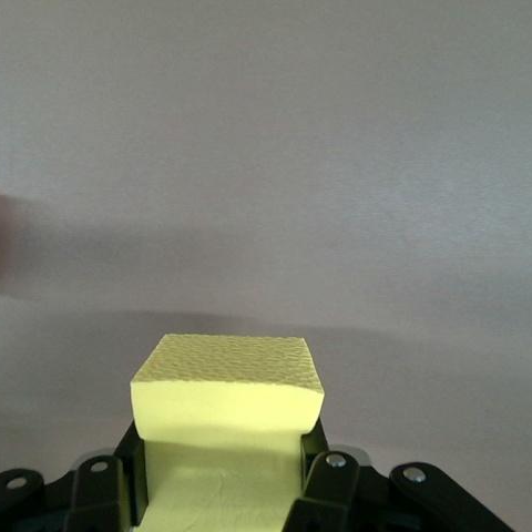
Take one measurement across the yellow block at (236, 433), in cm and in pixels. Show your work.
Real span ≈ 5.0 cm
Endpoints: (140, 433), (306, 433)
Span in the image = 306 - 140 = 166 px
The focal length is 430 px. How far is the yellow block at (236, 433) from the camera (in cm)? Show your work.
Distance from the camera = focal length · real span / span in the image = 430 · 5.0 / 166 = 13.0 cm
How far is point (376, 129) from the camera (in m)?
0.250
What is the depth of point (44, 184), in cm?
25.4
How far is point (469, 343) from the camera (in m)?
0.262
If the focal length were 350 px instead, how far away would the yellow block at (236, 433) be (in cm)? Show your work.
Distance from the camera = focal length · real span / span in the image = 350 · 5.0 / 166 = 10.5 cm
